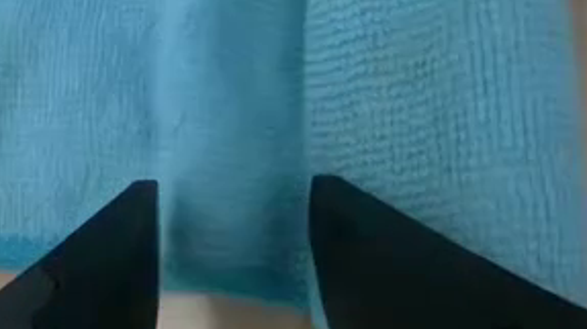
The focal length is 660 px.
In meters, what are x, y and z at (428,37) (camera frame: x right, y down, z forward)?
(0.022, -0.021, 0.114)

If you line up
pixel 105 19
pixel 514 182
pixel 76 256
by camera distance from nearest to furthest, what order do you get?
pixel 76 256, pixel 514 182, pixel 105 19

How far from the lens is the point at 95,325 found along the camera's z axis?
6.0cm

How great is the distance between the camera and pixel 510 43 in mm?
114

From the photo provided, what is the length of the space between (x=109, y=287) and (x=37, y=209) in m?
0.068

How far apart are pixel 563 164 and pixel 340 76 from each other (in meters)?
0.037

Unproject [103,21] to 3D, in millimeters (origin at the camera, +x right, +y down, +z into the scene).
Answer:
(-40, -30, 133)

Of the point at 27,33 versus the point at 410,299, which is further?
the point at 27,33

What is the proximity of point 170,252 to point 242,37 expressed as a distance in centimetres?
4.1

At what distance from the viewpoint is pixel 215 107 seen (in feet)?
0.387

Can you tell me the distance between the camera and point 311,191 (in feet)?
0.357

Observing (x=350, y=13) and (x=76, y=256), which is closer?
(x=76, y=256)

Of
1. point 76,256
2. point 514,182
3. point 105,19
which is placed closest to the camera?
point 76,256

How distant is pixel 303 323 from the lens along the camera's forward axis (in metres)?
0.125

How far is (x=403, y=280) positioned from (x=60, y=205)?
2.99 inches

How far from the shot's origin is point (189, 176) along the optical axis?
115 mm

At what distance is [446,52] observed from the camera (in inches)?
4.46

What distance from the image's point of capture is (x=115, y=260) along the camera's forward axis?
7.4cm

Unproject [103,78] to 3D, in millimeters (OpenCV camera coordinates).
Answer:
(-39, -17, 130)

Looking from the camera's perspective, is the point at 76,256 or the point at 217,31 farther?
the point at 217,31

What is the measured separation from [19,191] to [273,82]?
5.6 cm

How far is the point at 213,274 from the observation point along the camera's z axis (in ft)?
0.376

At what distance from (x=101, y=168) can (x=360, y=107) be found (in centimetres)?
5.1
